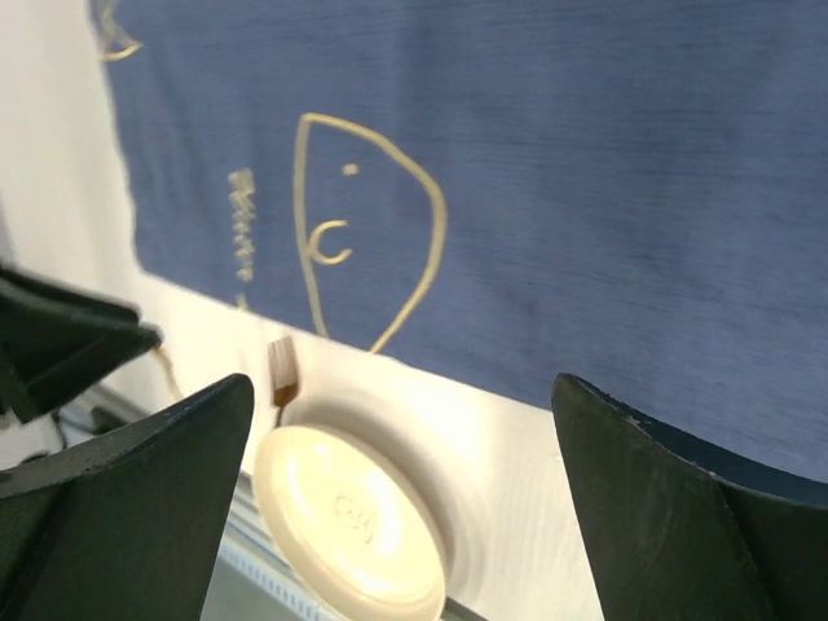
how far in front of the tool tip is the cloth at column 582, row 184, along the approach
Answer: roughly 4.7 in
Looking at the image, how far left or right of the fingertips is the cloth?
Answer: right: 3.3 in
